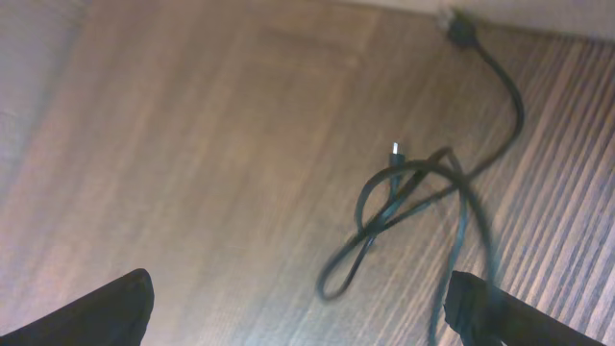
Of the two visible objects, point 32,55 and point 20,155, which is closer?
point 32,55

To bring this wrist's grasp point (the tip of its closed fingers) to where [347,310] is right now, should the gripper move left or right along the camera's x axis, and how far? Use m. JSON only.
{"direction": "right", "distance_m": 0.028}

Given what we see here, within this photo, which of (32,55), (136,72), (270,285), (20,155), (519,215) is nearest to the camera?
(519,215)

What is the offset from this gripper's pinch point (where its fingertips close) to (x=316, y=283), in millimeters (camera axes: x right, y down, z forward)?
(9, 41, 119)

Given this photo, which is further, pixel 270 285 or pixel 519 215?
pixel 270 285

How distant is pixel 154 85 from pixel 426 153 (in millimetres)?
273

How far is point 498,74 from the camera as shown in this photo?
190mm

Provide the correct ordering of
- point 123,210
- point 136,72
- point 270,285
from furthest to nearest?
1. point 136,72
2. point 123,210
3. point 270,285

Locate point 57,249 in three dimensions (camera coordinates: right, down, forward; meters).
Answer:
(-0.272, 0.085, 0.339)

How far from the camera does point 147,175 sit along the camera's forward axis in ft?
0.987

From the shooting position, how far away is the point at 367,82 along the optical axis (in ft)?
0.735

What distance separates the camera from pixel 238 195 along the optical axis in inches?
9.95

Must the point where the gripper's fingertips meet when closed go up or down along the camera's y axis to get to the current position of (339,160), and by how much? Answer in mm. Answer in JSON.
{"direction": "up", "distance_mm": 43}

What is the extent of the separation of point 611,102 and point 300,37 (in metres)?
0.203

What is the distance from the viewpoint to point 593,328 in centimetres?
15.3

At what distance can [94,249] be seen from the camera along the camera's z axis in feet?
1.030

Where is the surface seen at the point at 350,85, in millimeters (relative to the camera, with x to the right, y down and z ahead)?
(34, -64, 229)

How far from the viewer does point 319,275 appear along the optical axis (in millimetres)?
214

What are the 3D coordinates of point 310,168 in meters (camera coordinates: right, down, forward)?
(0.005, -0.003, 0.231)

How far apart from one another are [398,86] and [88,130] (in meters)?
0.341

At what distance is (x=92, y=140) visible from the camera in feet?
1.137

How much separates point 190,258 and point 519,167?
0.809 feet

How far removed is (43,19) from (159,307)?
0.374 metres

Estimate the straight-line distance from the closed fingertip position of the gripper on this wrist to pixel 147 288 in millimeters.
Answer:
47

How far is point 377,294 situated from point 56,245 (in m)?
0.352

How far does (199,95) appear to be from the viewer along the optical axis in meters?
0.290

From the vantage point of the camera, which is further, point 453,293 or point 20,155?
point 20,155
